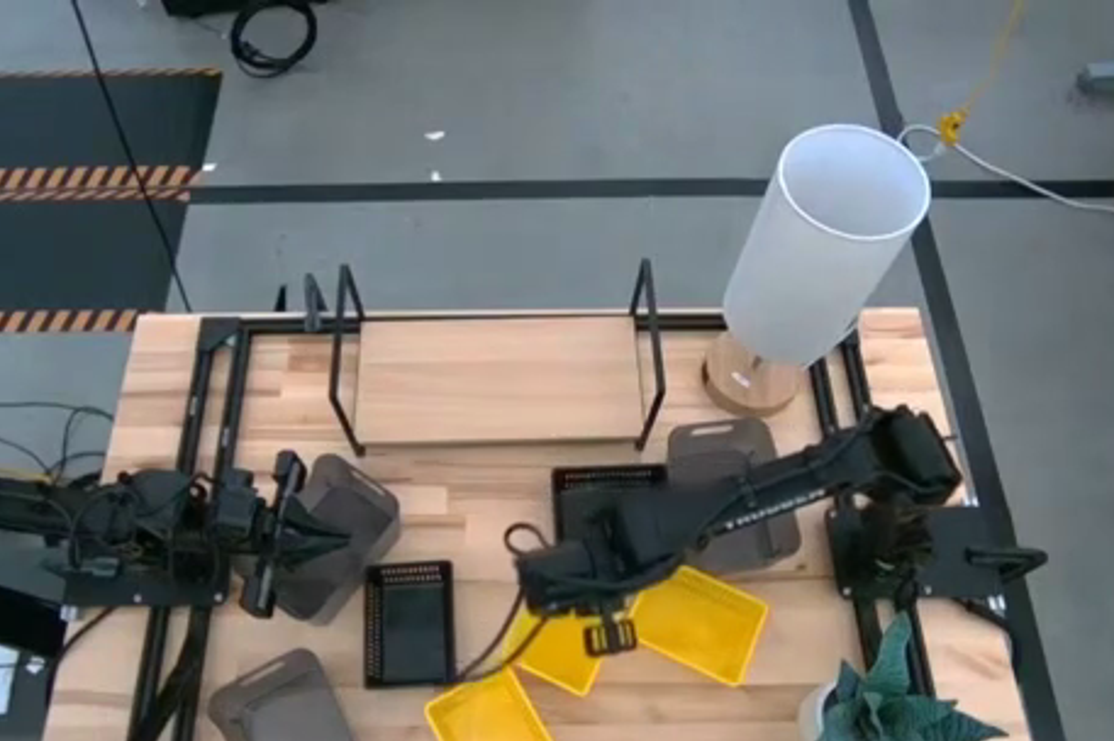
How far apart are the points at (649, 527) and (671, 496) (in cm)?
3.4
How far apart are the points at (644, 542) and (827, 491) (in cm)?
15.8
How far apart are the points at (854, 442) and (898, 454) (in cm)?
6.7
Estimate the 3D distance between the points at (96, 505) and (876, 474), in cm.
79.1
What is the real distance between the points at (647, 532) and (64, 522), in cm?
63.7
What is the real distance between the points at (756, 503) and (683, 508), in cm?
6.1
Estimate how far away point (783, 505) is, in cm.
65.6
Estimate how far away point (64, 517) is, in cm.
84.8
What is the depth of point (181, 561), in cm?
91.5
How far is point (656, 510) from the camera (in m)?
0.68
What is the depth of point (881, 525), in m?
0.90
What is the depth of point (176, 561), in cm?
90.8
